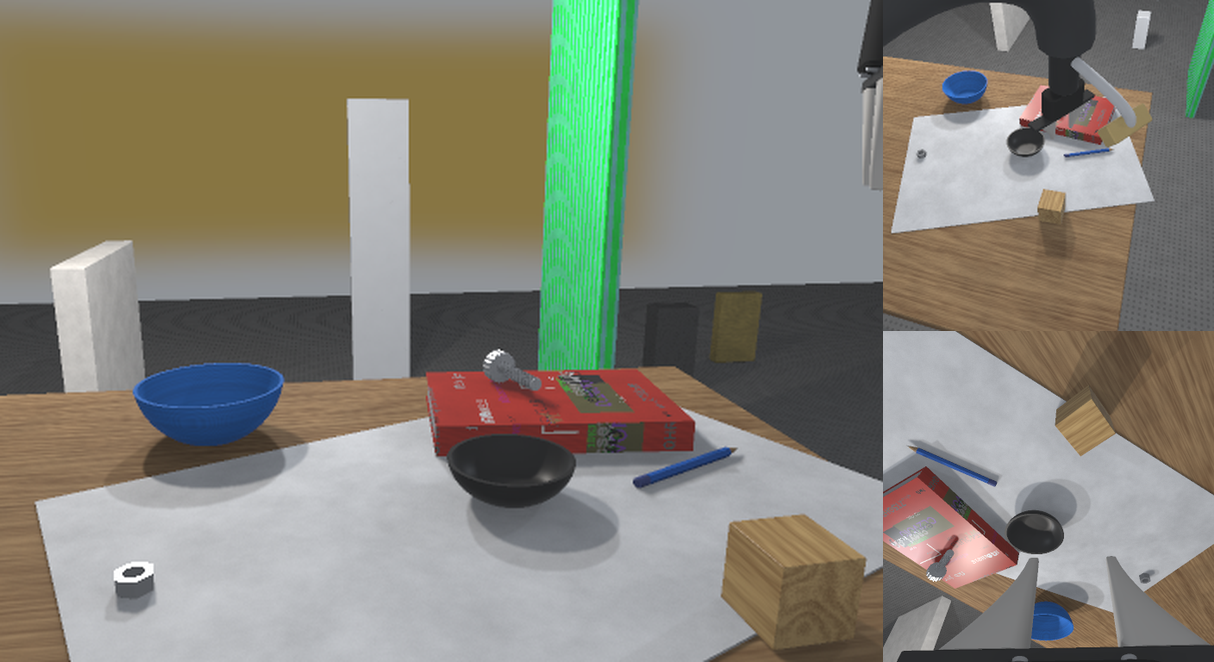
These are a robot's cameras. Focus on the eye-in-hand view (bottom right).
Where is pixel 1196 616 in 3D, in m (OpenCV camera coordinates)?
(0.349, 0.284, 0.596)

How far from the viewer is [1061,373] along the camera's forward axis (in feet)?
0.933

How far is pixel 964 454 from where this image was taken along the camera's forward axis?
1.162 feet

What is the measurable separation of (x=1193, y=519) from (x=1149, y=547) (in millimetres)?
87

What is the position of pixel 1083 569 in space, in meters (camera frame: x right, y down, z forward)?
(0.067, 0.138, 0.497)

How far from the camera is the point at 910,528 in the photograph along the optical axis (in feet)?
1.350

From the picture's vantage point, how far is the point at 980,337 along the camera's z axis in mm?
269

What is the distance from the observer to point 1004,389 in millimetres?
298

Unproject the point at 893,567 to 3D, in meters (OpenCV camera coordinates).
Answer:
(-1.002, 0.463, 1.810)

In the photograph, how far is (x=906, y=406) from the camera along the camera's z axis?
0.318m

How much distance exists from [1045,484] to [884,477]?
0.222 metres

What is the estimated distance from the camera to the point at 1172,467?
1.143 ft

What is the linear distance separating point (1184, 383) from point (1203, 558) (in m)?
0.329

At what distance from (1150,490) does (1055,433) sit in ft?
0.531

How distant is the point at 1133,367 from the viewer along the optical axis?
0.275 m

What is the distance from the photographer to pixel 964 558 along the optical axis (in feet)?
1.477
